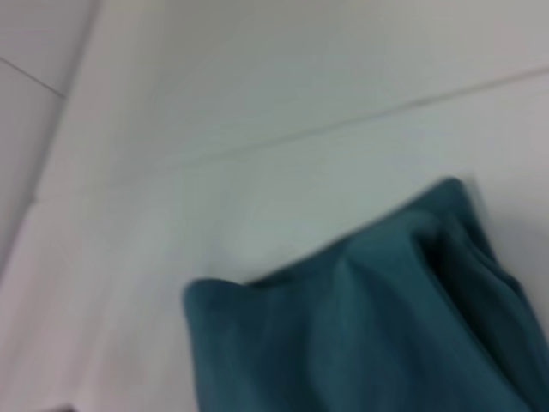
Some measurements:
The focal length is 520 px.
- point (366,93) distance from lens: 46.7 cm
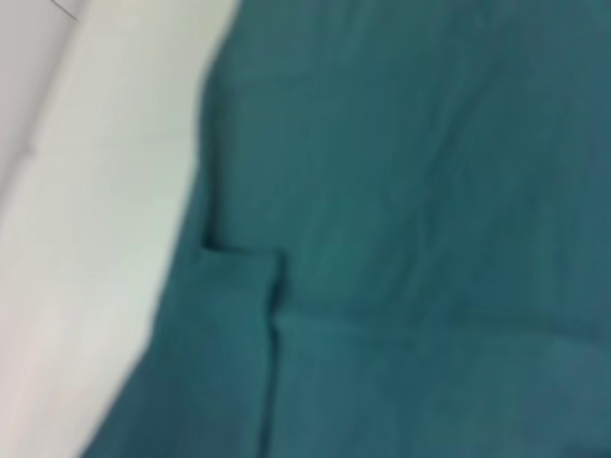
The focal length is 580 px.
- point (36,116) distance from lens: 70.4 cm
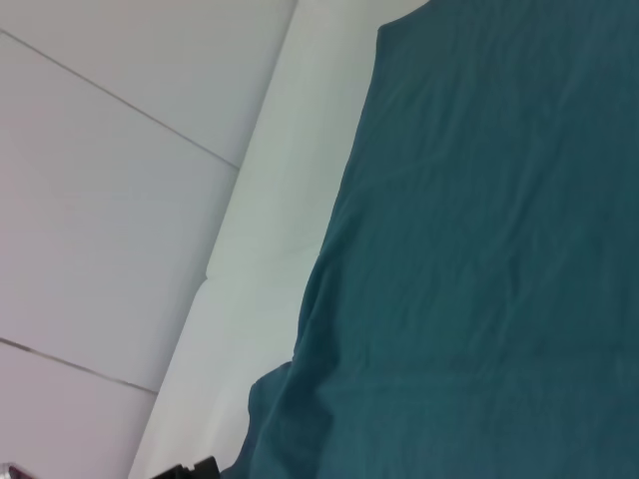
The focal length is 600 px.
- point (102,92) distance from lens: 88.9 cm
